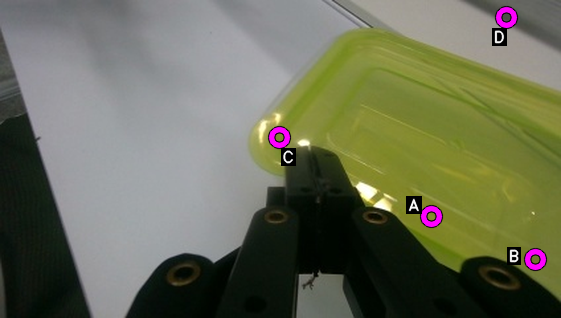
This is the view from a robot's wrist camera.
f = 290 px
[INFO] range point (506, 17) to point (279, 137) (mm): 213
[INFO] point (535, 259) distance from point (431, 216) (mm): 56
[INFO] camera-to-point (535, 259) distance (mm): 142
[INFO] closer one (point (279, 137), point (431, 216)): point (431, 216)
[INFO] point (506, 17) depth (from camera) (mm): 228
